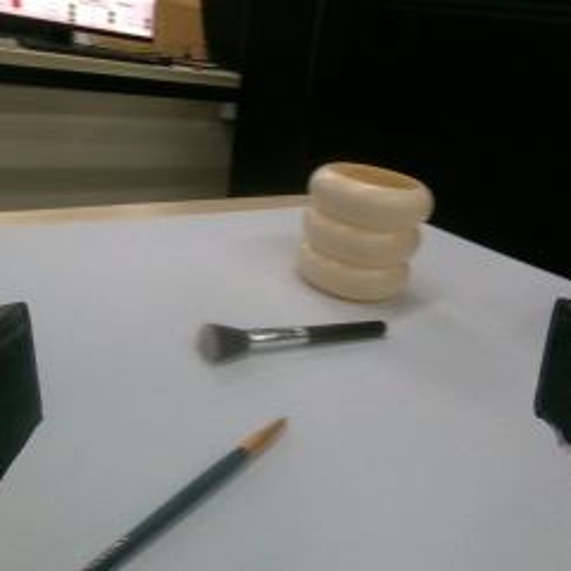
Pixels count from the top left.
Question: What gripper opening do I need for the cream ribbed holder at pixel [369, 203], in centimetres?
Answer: 9.5 cm.

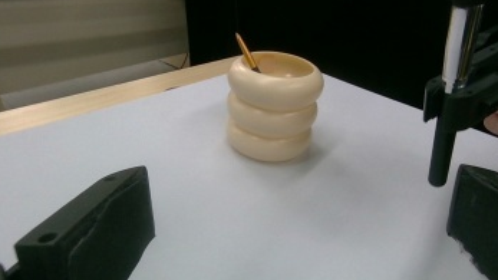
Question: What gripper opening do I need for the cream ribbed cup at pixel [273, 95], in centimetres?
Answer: 9.5 cm.

